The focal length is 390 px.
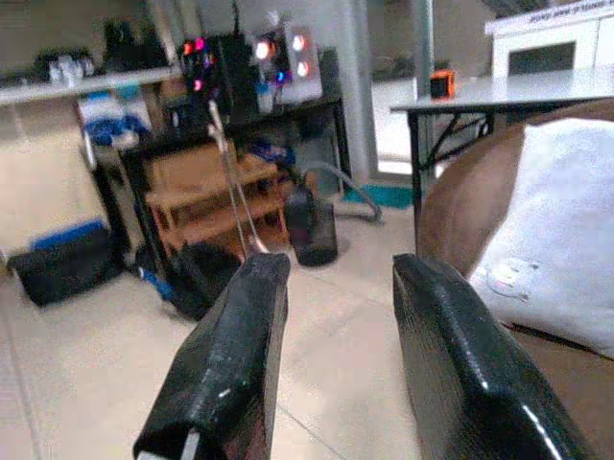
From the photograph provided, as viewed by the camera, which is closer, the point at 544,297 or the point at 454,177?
the point at 544,297

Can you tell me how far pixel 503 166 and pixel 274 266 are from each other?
2.750 ft

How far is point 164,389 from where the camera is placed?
6.1 cm

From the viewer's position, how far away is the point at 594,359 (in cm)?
59.9

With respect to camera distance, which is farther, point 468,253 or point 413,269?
point 468,253

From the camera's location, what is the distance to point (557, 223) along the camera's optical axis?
0.655 m

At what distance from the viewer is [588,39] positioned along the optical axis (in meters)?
1.367

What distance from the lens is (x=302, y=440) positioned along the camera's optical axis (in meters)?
0.998

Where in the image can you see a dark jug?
[314,229]

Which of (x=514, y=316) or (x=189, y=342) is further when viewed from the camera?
(x=514, y=316)

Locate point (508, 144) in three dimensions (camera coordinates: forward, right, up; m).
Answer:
(0.831, 0.419, 0.184)

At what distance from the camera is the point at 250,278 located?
80 millimetres

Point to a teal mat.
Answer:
(376, 195)

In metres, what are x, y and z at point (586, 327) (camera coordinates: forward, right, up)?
(0.600, 0.421, -0.149)

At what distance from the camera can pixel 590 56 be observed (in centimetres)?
137.8

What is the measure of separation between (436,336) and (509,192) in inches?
31.78

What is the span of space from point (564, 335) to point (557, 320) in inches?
1.14

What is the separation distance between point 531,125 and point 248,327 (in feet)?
3.093

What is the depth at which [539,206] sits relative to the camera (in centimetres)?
68.8
